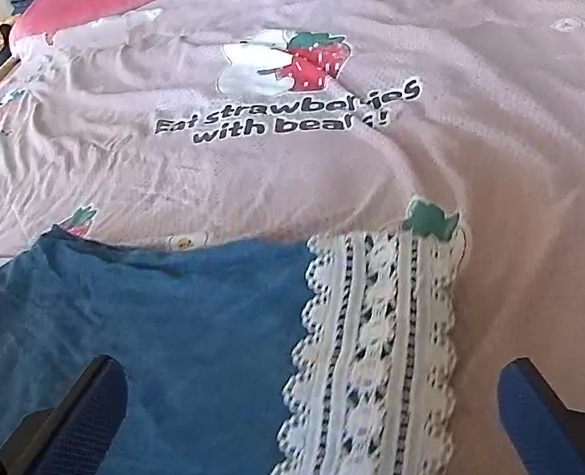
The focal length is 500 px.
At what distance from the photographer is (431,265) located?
20.7cm

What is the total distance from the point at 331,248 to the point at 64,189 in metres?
0.34

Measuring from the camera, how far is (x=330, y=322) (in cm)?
21.1

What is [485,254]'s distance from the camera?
0.766 ft

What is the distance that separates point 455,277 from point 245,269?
0.347ft

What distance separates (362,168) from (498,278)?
13.2cm

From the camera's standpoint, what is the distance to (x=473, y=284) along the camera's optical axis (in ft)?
0.73

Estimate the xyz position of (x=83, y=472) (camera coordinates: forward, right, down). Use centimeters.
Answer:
(8.4, -4.2, 4.6)

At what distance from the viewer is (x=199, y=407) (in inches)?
8.45

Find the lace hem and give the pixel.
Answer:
(364, 408)

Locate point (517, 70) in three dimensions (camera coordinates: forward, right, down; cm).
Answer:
(33.1, 17.0, -12.7)

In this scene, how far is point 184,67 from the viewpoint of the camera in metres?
0.55

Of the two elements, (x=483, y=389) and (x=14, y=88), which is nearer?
(x=483, y=389)

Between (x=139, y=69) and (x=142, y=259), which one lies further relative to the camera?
(x=139, y=69)

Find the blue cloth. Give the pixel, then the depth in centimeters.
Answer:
(156,343), 25.2 centimeters

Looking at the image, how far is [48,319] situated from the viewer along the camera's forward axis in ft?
0.99

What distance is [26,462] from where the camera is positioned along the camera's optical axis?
0.230 ft

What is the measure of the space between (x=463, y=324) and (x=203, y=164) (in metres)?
0.25

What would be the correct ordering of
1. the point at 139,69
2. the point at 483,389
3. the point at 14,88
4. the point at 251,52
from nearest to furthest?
the point at 483,389 → the point at 251,52 → the point at 139,69 → the point at 14,88
